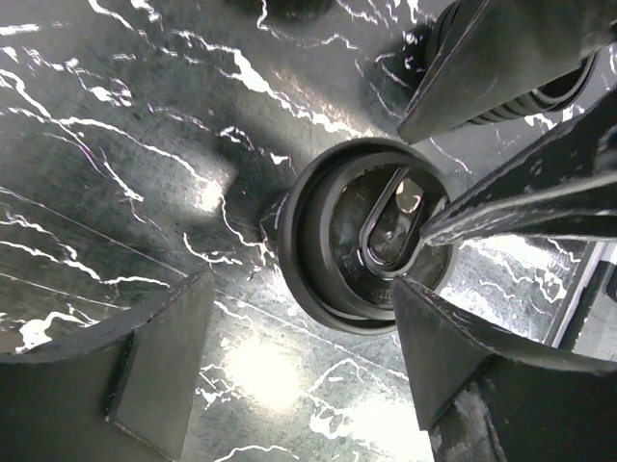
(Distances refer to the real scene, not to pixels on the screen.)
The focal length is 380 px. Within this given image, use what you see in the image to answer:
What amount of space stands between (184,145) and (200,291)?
124 millimetres

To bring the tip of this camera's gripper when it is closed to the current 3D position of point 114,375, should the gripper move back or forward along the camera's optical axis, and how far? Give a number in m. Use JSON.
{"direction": "back", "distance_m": 0.077}

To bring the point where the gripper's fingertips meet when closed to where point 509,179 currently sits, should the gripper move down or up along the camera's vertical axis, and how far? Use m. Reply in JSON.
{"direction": "up", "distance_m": 0.035}

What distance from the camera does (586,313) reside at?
0.384 metres

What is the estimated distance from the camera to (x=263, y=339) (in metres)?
0.253

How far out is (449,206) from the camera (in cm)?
13.1

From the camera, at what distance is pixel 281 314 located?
256 mm

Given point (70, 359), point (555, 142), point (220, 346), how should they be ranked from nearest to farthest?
1. point (70, 359)
2. point (555, 142)
3. point (220, 346)

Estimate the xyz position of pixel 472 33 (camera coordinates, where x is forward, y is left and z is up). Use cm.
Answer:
(11.4, -5.0, 6.2)

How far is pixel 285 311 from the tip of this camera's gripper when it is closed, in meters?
0.114

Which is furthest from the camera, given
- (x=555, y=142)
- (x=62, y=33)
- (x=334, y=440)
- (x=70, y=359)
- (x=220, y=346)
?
(x=334, y=440)

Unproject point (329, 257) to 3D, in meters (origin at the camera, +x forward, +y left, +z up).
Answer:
(0.145, -0.007, -0.009)

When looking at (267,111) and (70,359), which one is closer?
(70,359)

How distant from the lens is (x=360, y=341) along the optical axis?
28.2 centimetres

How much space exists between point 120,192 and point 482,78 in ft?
0.619

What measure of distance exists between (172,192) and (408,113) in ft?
0.470

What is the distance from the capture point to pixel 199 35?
0.717ft

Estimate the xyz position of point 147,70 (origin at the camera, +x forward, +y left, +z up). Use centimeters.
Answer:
(21.0, 9.1, 9.3)

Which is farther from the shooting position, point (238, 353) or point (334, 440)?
point (334, 440)

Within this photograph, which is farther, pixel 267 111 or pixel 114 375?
pixel 267 111

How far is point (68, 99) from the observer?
198mm

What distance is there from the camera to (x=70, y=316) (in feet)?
0.684

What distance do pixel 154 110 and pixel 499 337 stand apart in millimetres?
207

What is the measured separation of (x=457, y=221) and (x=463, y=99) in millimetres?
49

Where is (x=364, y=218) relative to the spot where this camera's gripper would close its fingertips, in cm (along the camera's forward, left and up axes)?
(0.4, -2.4, 2.6)

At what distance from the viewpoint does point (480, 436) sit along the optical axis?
0.076 metres
